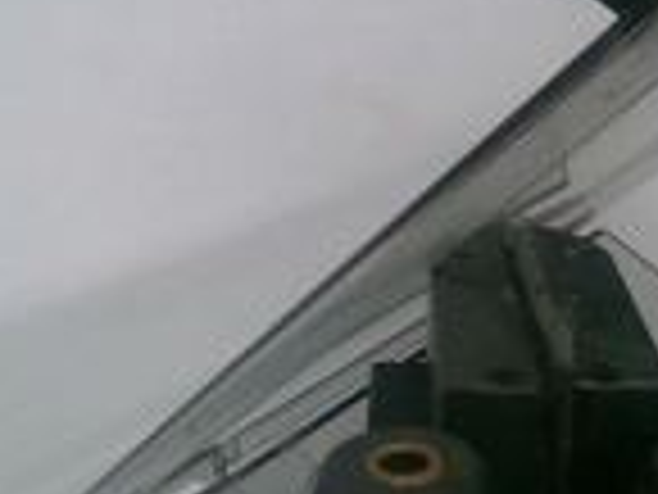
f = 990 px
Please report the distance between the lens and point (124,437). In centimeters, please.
22.2 centimetres
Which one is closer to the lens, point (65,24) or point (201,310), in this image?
Point (201,310)
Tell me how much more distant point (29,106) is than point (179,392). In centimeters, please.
6.7 centimetres
